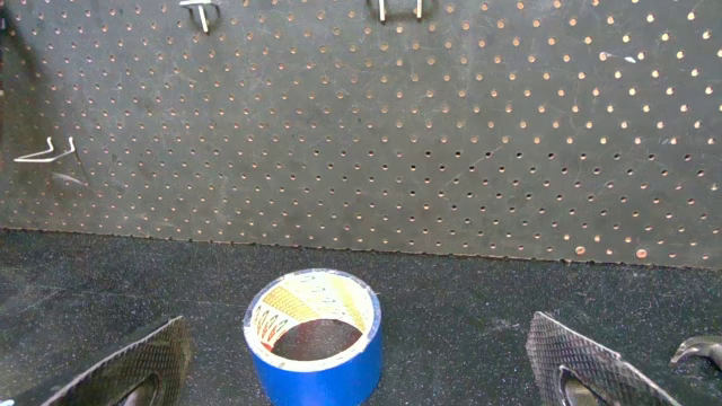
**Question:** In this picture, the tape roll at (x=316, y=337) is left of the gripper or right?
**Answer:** Looks like left.

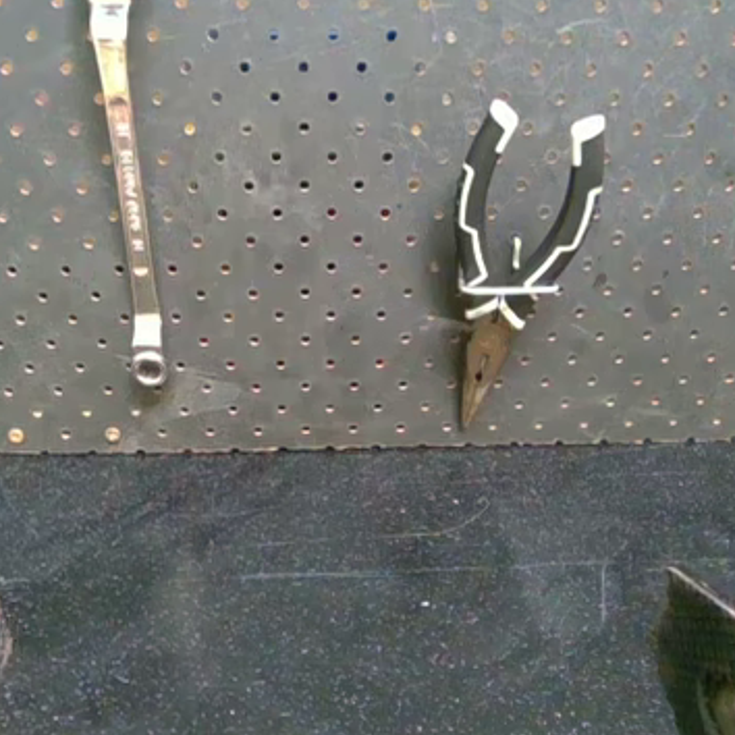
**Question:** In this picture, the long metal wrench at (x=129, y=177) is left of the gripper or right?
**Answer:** Looks like left.

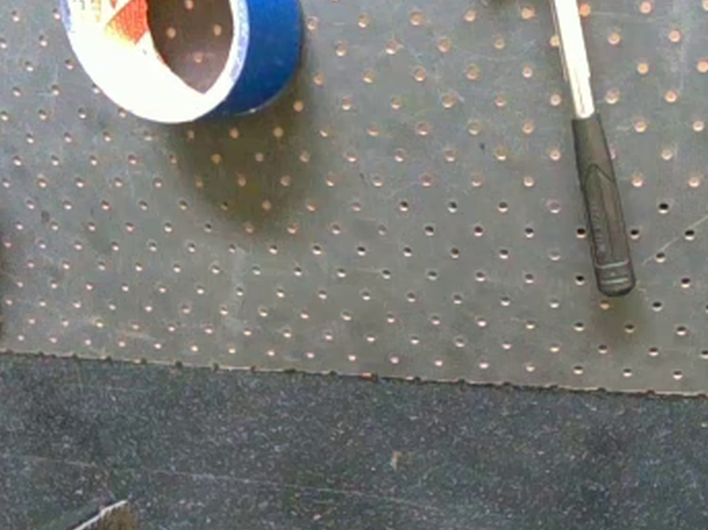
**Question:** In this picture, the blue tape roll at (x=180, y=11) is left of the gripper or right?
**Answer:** Looks like left.

